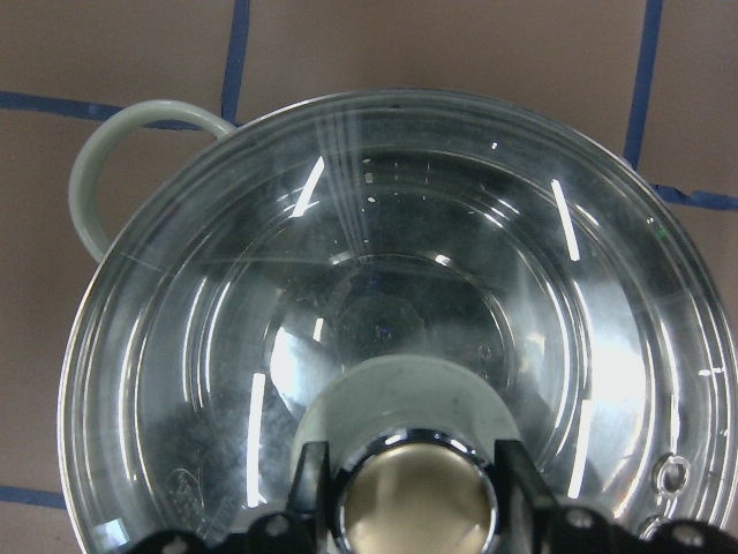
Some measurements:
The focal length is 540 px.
Going by depth from the camera, is the lid at pixel (461, 313) the nearer one relative to the spot at pixel (141, 421)? True or false? Answer: false
What's the depth to the spot at pixel (714, 344), in cm? Digits only. Answer: 18.3
How far into the scene is the spot at pixel (5, 391), counting from the camera, in cm? Digits only. Answer: 32.2
Can you tell me whether the spot at pixel (376, 366) or the spot at pixel (326, 195) is closer to the camera? Answer: spot at pixel (376, 366)
distance camera the spot at pixel (231, 358)
Report lengths in cm. Digits only. Answer: 21.1
Guess how far the spot at pixel (391, 506) is from the lens. Report lengths in cm. Digits only. Answer: 13.0
